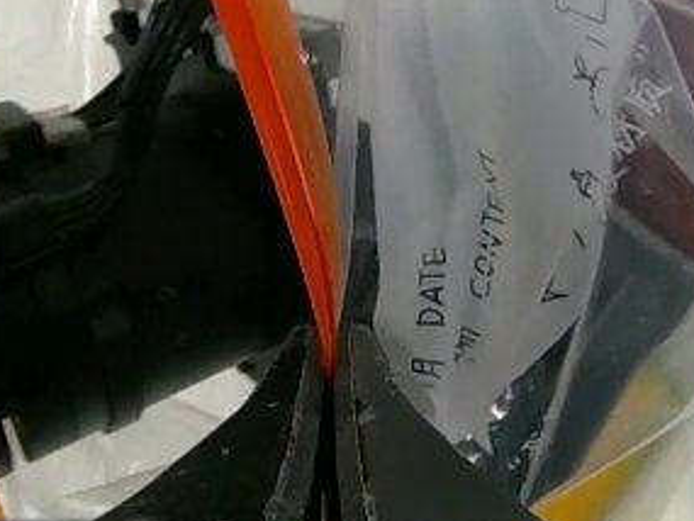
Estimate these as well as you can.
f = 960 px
Comparing how far point (198, 113) and point (364, 105) are from the camera, the farther is point (198, 113).
Comparing point (276, 18) and point (476, 412), the smaller distance from the camera belongs to point (276, 18).
Comparing point (510, 225) and point (320, 461), the smaller distance from the camera belongs to point (320, 461).
